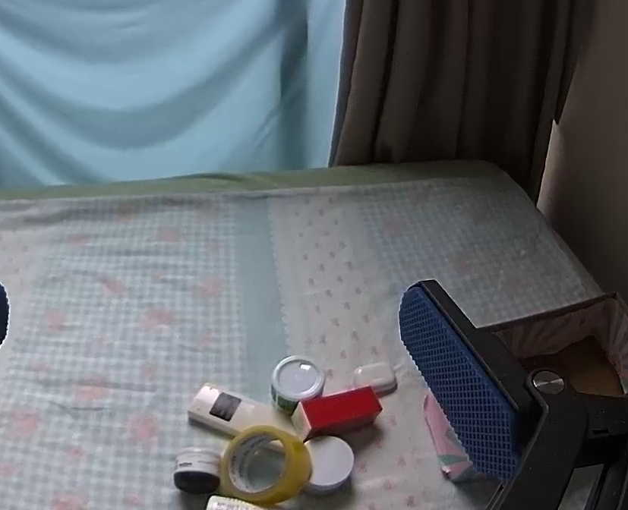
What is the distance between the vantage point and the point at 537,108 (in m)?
1.016

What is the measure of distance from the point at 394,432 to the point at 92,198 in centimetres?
84.2

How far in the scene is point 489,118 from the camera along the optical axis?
1.058 meters

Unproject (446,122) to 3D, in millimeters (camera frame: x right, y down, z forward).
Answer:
(318, -291, 1035)

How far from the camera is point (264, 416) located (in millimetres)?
624

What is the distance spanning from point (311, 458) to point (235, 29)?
904 mm

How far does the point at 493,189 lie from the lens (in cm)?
104.4

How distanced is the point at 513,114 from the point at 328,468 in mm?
884

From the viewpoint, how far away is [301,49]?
3.418 feet

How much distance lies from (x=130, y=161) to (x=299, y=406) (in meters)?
0.824

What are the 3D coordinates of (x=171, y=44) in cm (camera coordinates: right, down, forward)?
(-32.3, -48.8, 96.9)

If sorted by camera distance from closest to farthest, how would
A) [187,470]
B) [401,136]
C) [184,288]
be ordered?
[187,470], [184,288], [401,136]

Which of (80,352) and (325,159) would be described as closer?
(80,352)

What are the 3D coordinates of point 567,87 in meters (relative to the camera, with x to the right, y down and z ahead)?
(0.637, -0.353, 0.964)

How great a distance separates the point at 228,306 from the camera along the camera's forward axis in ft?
2.651

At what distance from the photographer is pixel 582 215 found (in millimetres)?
997

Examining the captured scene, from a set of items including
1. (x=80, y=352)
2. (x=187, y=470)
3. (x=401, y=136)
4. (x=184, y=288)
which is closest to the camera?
(x=187, y=470)

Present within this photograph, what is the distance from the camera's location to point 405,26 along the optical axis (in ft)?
2.820

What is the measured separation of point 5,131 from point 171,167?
0.466 meters

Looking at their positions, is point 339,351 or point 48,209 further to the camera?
point 48,209

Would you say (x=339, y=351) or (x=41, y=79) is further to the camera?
(x=41, y=79)

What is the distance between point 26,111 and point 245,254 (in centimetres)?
68.4

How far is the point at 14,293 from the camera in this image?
2.487ft
